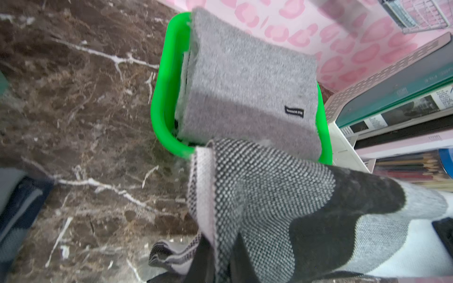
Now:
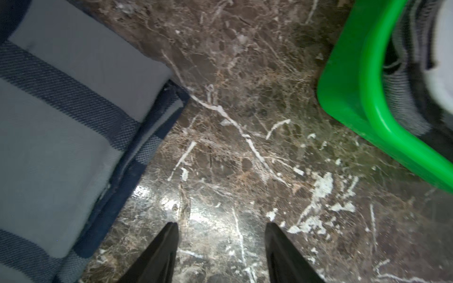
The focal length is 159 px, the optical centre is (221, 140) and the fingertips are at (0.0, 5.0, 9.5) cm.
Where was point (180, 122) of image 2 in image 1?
[50, 206]
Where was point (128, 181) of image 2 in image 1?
out of view
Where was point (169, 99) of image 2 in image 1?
[25, 193]
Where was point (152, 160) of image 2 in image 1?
[22, 254]
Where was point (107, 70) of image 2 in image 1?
out of view
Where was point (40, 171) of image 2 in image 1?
out of view
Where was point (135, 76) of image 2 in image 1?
out of view
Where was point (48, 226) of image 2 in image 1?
out of view
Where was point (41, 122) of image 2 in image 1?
out of view
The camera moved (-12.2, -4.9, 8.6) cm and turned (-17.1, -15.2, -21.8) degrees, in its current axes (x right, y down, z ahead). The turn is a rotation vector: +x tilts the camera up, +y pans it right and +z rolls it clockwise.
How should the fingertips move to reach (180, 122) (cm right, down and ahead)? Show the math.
In image 1: (50, 206)
Lens distortion: small
Corrected for the turn = (50, 206) rotated by (17.1, 15.2, 21.8) degrees = (122, 103)
Parallax in x = 122 - 180 = -58 px
Pixels from centre = 122 - 221 = -99 px
Depth = (focal length * move right - pixels from centre * move ahead) / parallax = (159 * (-12.2) - (-99) * 8.6) / (-58) = (-1939.8 - (-851.4)) / (-58) = -1088.4 / (-58) = 18.8 cm
Right of the camera = (x - centre x) * depth / focal length = (180 - 221) * 18.8 / 159 = -4.8 cm
Down from the camera = (y - centre y) * depth / focal length = (122 - 140) * 18.8 / 159 = -2.1 cm
From the fingertips = (right, down, depth) - fingertips = (-4.8, -2.1, 18.8) - (0.0, 5.0, 9.5) = (-4.8, -7.1, 9.3) cm
If I closed now, would that point be between the fingertips? no
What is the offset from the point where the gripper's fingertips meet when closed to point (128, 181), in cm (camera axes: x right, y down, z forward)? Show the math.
In image 1: out of view, so can't triangulate
Estimated depth: about 16.3 cm
Right of the camera: about -9.5 cm
Down from the camera: about 3.9 cm
From the fingertips = (right, down, depth) - fingertips = (-9.5, 3.9, 16.3) - (0.0, 5.0, 9.5) = (-9.5, -1.1, 6.8) cm
If I closed now, would that point be between the fingertips? no
